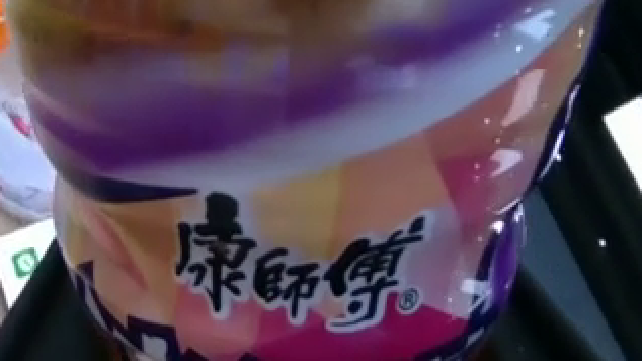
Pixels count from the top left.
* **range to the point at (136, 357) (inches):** 3.1
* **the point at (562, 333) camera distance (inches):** 3.6
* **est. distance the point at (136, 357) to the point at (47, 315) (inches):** 0.8
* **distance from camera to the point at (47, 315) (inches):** 3.6
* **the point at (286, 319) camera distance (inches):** 2.7
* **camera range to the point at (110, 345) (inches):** 3.3
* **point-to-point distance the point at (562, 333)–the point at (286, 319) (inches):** 1.7
